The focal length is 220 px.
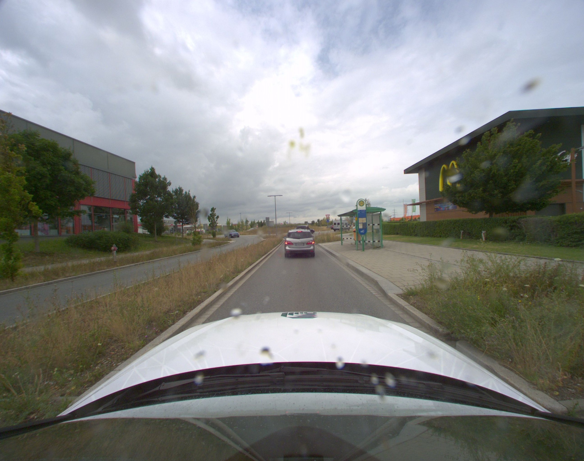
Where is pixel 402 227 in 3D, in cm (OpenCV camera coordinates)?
(1162, -14, 2388)

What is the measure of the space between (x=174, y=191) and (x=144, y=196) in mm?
8565

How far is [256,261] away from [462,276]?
7.88 meters

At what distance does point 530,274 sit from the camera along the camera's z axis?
4.11m

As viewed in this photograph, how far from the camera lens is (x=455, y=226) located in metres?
15.8

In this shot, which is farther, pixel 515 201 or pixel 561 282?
pixel 515 201

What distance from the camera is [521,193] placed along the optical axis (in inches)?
460

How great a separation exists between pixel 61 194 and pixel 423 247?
23.4m

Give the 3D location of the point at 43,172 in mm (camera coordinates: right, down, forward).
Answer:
(-15300, -3387, 13247)

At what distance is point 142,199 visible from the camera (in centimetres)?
2579

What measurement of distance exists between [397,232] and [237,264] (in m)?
22.4

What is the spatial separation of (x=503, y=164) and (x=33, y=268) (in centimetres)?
2380

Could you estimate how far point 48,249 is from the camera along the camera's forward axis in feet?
53.5

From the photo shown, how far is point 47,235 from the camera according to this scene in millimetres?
21466

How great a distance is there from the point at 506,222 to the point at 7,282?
72.1ft

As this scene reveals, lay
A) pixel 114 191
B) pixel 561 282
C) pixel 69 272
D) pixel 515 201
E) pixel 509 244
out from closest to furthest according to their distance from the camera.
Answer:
pixel 561 282, pixel 69 272, pixel 509 244, pixel 515 201, pixel 114 191

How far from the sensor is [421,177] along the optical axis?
100 ft

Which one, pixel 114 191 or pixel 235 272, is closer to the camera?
pixel 235 272

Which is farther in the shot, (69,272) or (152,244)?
(152,244)

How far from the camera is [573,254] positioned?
704 cm

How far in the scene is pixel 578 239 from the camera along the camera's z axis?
29.6 feet

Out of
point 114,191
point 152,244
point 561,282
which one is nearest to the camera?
point 561,282

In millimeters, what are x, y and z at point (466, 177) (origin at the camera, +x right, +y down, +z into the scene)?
(10032, -3029, 12906)
